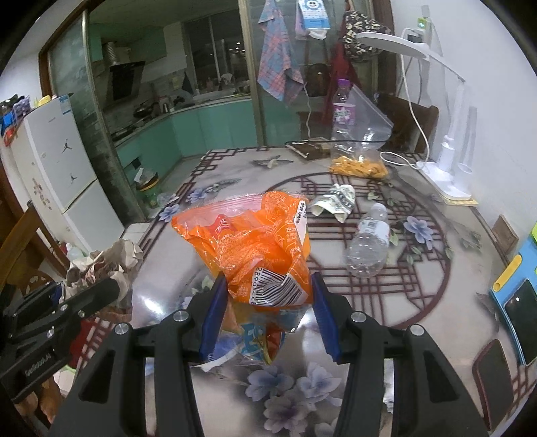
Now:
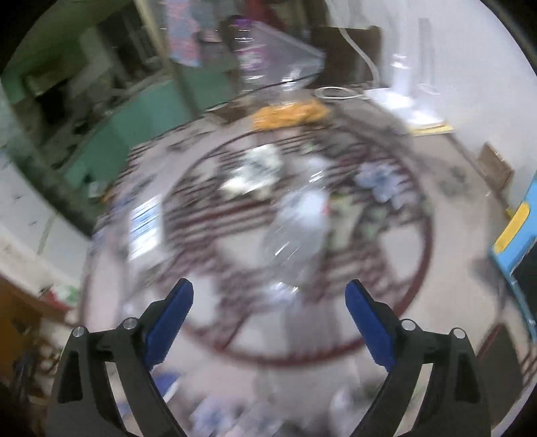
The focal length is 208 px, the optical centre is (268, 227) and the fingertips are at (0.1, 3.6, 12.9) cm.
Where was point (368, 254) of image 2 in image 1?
[408, 273]
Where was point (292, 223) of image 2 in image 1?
[372, 237]
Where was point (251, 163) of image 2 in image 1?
[338, 194]
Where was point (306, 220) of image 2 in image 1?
[381, 236]
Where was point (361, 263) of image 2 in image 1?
[403, 277]
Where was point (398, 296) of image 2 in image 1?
[423, 304]
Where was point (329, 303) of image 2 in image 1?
[380, 298]
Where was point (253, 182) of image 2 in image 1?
[337, 208]
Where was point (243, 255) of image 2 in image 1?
[324, 256]
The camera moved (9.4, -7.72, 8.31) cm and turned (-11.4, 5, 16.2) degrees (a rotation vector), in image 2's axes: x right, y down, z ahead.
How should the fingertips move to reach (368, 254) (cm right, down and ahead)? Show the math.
Same point in image 1: (408, 273)
Lens distortion: large, but it mostly cancels out here
Without the rotation = (408, 273) rotated by (11.4, -5, -16.2) degrees = (384, 194)
Disparity in y = 194 - 254 = -60 px
Pixels from centre = 194 - 227 = -33 px
Depth = (focal length × move down - pixels from centre × move ahead) / disparity = (208 × (-7.72) - (-33) × 8.31) / (-60) = (-1605.76 - (-274.23)) / (-60) = -1331.53 / (-60) = 22.2 cm
Right of the camera ≈ 11.6 cm
Down from the camera ≈ 3.2 cm
From the fingertips = (right, down, depth) - fingertips = (11.6, 3.2, 22.2) - (0.1, 3.6, 12.9) = (11.5, -0.4, 9.3) cm
If I closed now, would that point be between the fingertips? no
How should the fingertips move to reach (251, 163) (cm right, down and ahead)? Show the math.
Same point in image 1: (338, 194)
Lens distortion: too large to triangulate
Depth ≈ 29.3 cm
Right of the camera ≈ -2.5 cm
Down from the camera ≈ -9.3 cm
From the fingertips = (right, down, depth) - fingertips = (-2.5, -9.3, 29.3) - (0.1, 3.6, 12.9) = (-2.6, -12.9, 16.4) cm
If I closed now, would that point be between the fingertips? no
